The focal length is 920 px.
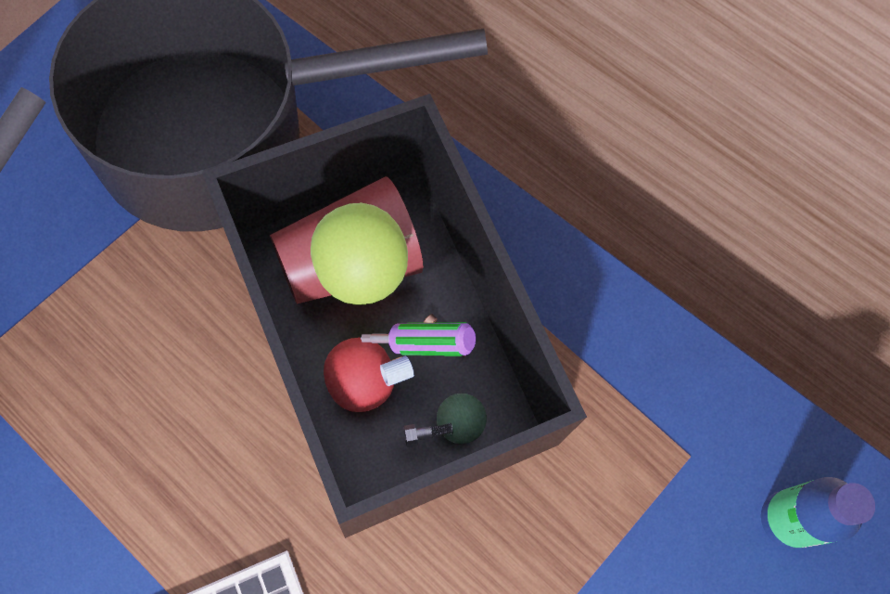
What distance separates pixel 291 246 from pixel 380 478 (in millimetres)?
210

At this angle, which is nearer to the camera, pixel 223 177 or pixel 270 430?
pixel 223 177

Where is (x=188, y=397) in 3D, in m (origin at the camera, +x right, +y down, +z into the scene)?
(-0.223, 0.087, 0.800)

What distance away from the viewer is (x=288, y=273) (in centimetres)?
76.3

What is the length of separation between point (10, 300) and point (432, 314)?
376 millimetres

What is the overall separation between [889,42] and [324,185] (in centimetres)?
46.6

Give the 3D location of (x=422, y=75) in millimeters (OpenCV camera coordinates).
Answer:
(-28, -275, 1143)

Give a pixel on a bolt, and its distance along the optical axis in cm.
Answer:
(425,432), 75.5 cm

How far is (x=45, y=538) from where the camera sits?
756mm

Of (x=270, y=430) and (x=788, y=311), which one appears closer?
(x=270, y=430)

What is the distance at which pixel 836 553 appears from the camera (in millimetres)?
794

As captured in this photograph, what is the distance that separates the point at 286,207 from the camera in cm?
83.9

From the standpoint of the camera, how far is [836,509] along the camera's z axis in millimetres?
688

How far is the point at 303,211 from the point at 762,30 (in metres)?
0.426

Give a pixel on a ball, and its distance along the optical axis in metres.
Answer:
(463, 418), 0.764 metres

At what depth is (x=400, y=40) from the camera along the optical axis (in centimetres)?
111.0

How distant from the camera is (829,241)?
2.856 ft

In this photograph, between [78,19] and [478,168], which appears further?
[478,168]

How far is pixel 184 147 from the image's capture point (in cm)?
87.4
